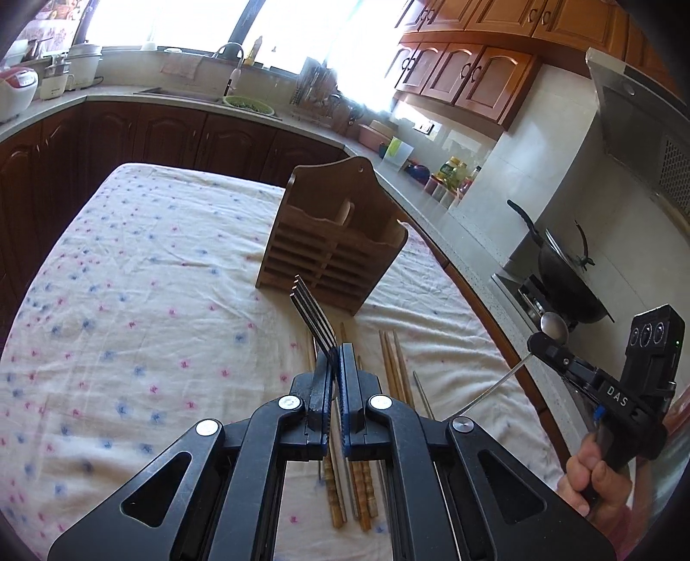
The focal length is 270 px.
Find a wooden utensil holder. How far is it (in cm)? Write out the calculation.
Position in the image: (332, 241)
Opposite edges: (277, 212), (401, 249)
Size in pixels = √((401 - 277)² + (249 - 212)²) = 129 px
True size ≈ 14.4 cm
Distance = focal length × true size / size in pixels = 270 × 14.4 / 129 = 30.1 cm
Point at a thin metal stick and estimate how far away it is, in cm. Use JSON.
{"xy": [423, 395], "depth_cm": 29.8}
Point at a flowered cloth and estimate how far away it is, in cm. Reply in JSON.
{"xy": [129, 302], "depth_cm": 21.6}
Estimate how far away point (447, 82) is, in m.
0.959
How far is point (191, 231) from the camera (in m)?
0.342
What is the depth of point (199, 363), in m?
0.215
